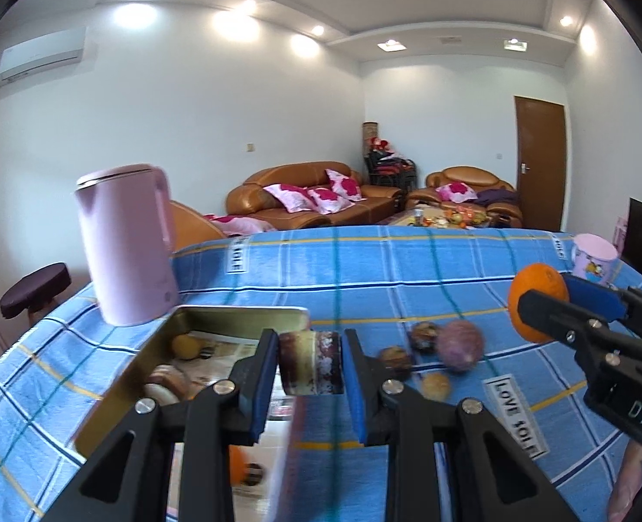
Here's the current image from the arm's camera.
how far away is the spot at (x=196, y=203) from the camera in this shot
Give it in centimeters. 216.3 cm.
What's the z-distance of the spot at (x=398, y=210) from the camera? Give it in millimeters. 3327 mm.
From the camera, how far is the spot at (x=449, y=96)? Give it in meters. 3.191 m.
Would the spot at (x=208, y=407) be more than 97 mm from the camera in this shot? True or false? False.
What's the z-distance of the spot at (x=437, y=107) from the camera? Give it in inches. 132.7 in.
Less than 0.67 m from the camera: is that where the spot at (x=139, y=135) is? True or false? False.
